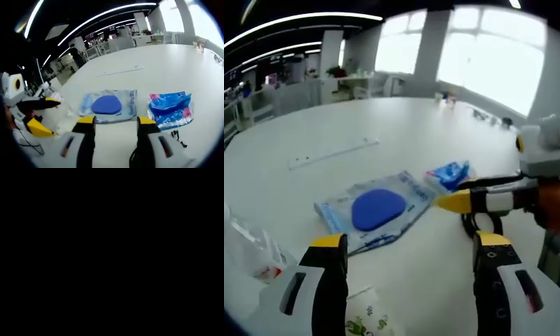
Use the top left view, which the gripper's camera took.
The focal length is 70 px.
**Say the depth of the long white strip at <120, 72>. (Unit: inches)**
16.1

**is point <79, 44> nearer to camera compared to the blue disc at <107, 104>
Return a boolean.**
false

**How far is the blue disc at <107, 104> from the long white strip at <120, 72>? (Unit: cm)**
22.7

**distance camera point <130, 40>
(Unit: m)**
1.055

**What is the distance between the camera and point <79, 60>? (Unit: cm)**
319.6

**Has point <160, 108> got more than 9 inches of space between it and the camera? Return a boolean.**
false

